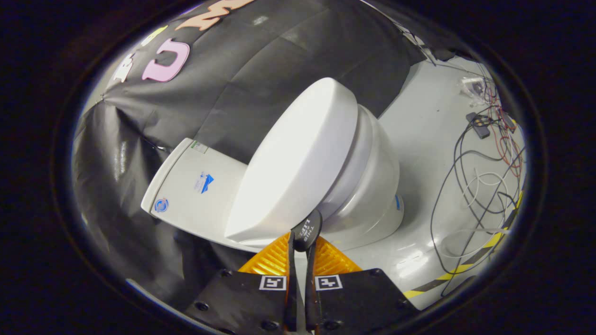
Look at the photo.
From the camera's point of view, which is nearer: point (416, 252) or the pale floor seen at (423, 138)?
point (416, 252)
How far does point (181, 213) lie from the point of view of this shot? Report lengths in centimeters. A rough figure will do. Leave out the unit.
33
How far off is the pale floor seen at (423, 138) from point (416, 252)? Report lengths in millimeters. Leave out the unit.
465
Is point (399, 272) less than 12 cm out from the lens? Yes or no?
no
